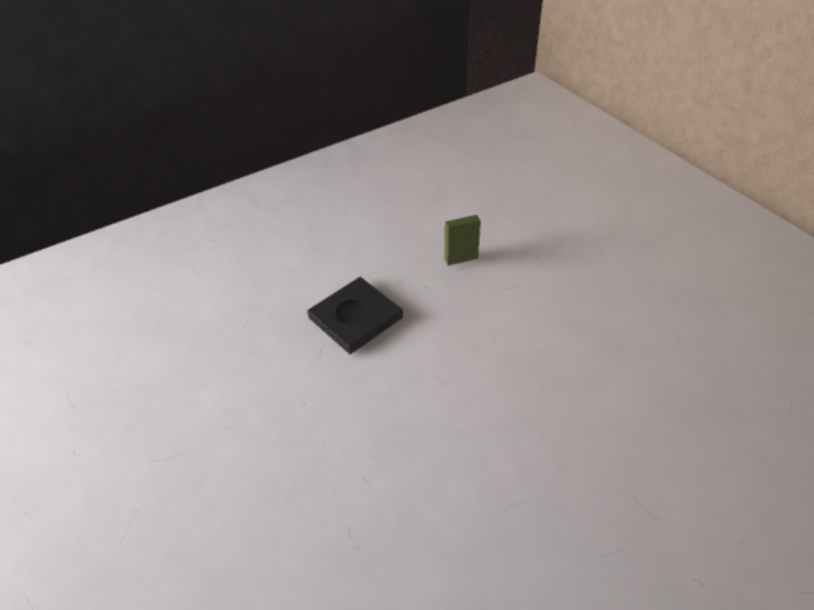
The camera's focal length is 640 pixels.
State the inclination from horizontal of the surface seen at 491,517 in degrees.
0
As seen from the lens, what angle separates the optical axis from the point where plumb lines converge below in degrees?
43
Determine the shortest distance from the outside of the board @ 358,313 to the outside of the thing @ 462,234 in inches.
3.5
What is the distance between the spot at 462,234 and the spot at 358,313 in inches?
5.6
